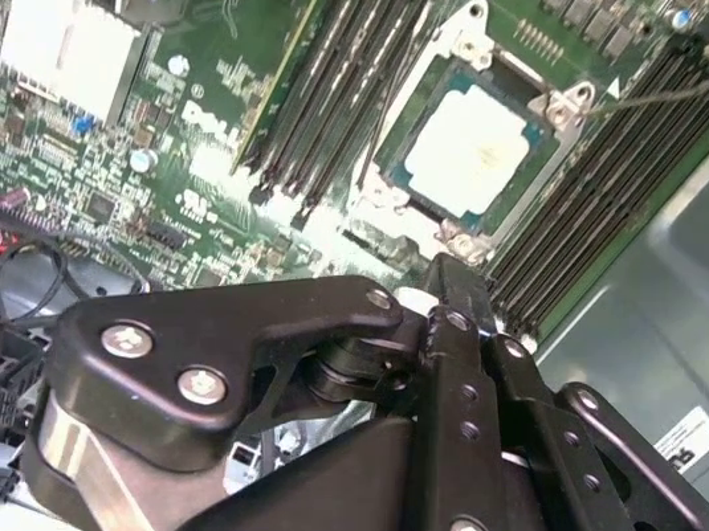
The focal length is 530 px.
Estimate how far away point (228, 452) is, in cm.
7.2
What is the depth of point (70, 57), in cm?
21.1
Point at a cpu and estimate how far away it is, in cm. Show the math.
Location: (468, 152)
Endpoints: (430, 201), (501, 103)
Apparent size = √((501 - 430)² + (201 - 103)²) = 121 px
Actual size ≈ 5.1 cm
Distance = focal length × actual size / apparent size = 530 × 5.1 / 121 = 22.3 cm
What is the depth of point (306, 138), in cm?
23.1
